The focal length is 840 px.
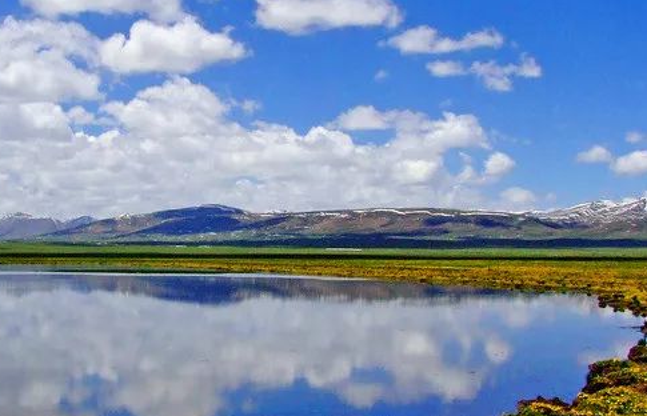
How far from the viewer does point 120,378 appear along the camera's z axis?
54.0m

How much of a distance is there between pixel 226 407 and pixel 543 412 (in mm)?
16261

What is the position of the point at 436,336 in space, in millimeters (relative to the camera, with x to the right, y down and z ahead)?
(9757, 11229, 77757)

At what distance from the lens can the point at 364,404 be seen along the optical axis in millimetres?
48752

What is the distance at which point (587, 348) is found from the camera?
7249 cm

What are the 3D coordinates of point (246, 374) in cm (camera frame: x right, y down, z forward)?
(-523, 1085, 5670)

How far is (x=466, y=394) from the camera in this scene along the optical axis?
53056 millimetres

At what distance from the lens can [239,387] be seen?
172 feet

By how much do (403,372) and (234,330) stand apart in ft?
80.1

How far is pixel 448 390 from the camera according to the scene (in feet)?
178

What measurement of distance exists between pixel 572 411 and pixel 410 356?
22817 millimetres

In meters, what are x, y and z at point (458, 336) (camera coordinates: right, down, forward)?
(11.70, 11.28, 78.41)

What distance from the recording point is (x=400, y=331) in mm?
80872

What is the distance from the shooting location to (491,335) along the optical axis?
79952 mm

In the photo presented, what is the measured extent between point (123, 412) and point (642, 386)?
28.9 meters

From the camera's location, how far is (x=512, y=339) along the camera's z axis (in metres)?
77.6

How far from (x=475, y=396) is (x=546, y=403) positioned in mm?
6829
